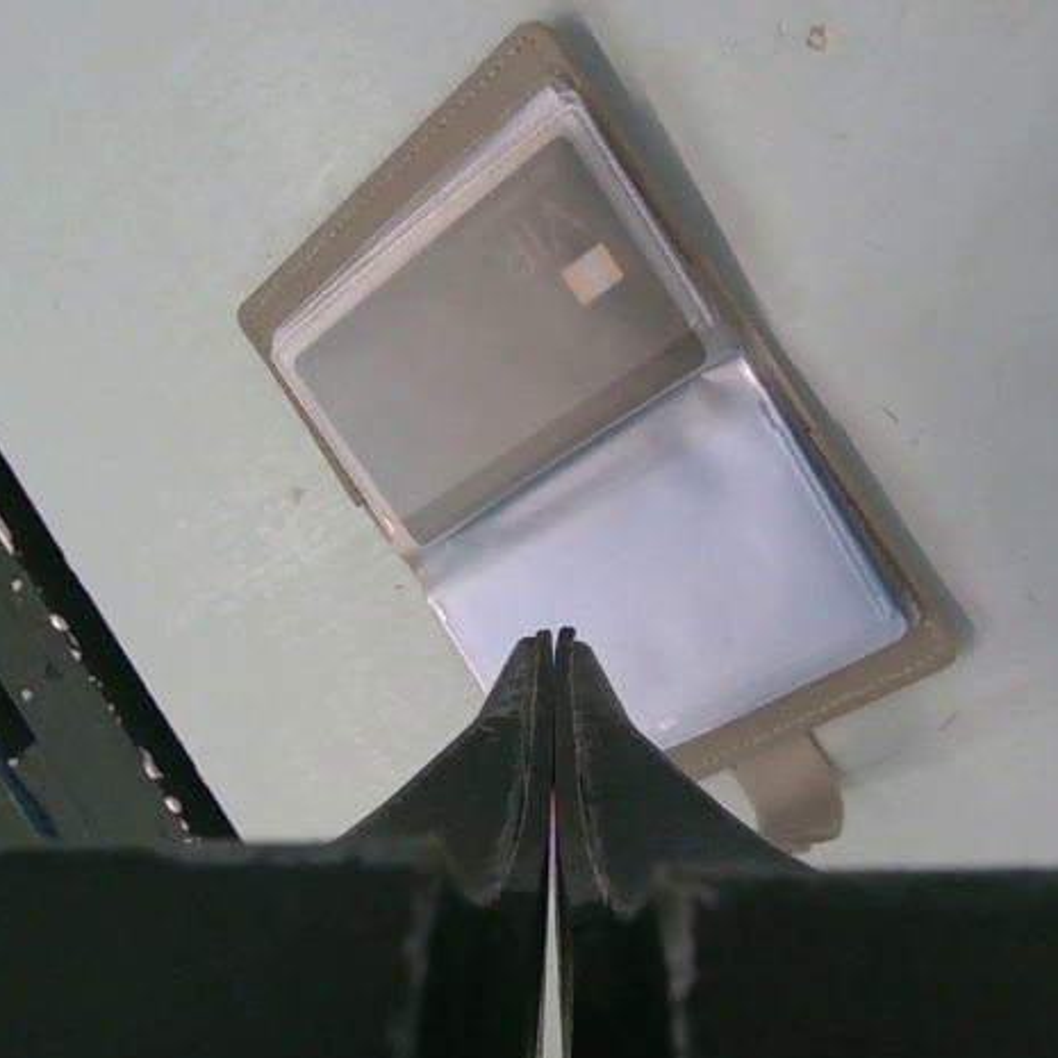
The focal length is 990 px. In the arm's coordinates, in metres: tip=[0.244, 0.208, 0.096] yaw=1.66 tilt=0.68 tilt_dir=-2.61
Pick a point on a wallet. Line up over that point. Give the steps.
Wallet: pixel (868, 597)
Going straight down, the gripper lands at: (664, 534)
Error right in the image ≈ 0.044 m
Error up in the image ≈ -0.010 m
Image right, in the arm's axes = (cos(yaw), sin(yaw)) = (cos(1.66), sin(1.66)) = (-0.089, 0.996)
Image up, in the arm's axes = (-sin(yaw), cos(yaw)) = (-0.996, -0.089)
Move = error right × image right + error up × image up = 0.044 × (-0.089, 0.996) + (-0.010) × (-0.996, -0.089) = (0.006, 0.045) m
Target = tip + move = (0.244, 0.208) + (0.006, 0.045) = (0.250, 0.253) m
Distance to move = √(0.006² + 0.045²) = 0.045 m
Lined up already (within 0.02 m)? 0.045 ≥ 0.02, so no
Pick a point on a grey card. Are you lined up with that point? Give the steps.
Grey card: pixel (490, 344)
Going straight down, the gripper lands at: (664, 534)
Error right in the image ≈ -0.039 m
Error up in the image ≈ 0.041 m
Image right, in the arm's axes = (cos(yaw), sin(yaw)) = (cos(1.66), sin(1.66)) = (-0.089, 0.996)
Image up, in the arm's axes = (-sin(yaw), cos(yaw)) = (-0.996, -0.089)
Move = error right × image right + error up × image up = -0.039 × (-0.089, 0.996) + 0.041 × (-0.996, -0.089) = (-0.037, -0.042) m
Target = tip + move = (0.244, 0.208) + (-0.037, -0.042) = (0.207, 0.166) m
Distance to move = √((-0.037)² + (-0.042)²) = 0.056 m
Lined up (within 0.02 m)? 0.056 ≥ 0.02, so no
